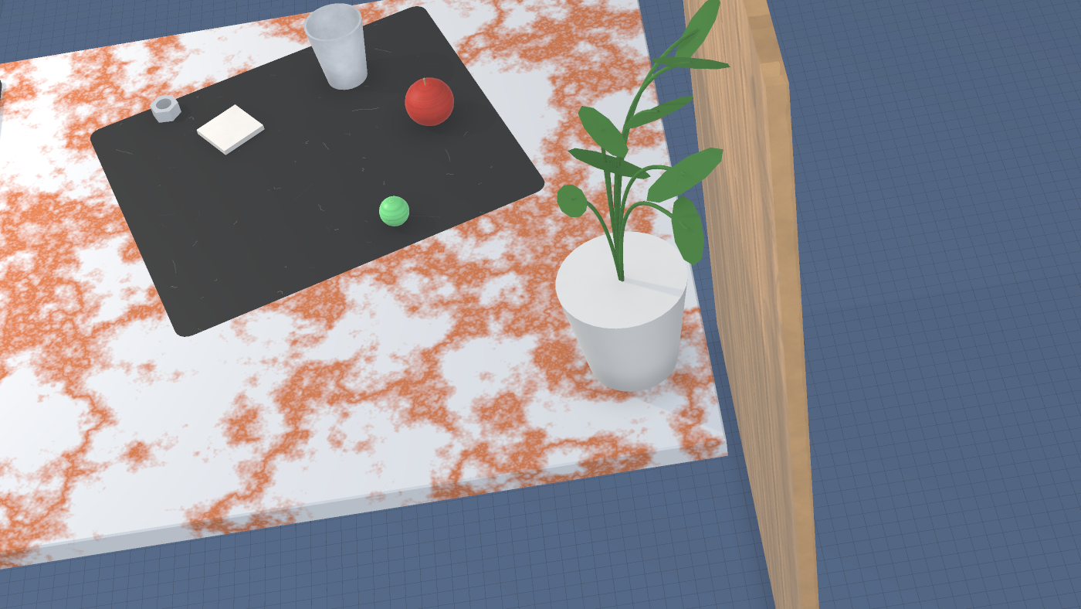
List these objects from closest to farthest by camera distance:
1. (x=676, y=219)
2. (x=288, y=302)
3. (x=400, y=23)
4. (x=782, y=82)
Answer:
(x=782, y=82) → (x=676, y=219) → (x=288, y=302) → (x=400, y=23)

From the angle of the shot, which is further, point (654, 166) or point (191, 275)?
point (191, 275)

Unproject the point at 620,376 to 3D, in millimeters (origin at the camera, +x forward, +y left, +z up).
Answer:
(2065, -85, -76)

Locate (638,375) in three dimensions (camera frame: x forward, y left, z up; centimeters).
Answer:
(206.2, -10.4, -7.5)

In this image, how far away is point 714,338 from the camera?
3.136 m

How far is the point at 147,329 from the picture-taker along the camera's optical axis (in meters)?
2.251

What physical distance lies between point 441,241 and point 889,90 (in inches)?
56.61

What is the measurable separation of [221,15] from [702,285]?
1252 millimetres

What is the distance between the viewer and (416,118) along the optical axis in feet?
7.870

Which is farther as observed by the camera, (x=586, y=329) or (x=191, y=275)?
(x=191, y=275)

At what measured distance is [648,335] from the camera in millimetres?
2003

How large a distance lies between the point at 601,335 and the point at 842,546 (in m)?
0.965

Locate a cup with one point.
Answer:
(338,44)

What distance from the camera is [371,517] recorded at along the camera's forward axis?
9.796 ft

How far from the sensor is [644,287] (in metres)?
2.017

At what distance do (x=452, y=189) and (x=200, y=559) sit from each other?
0.923m

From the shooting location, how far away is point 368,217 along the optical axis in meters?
2.328

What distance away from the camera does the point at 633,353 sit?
202.5 centimetres

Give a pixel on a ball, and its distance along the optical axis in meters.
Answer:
[394,211], 2.285 meters
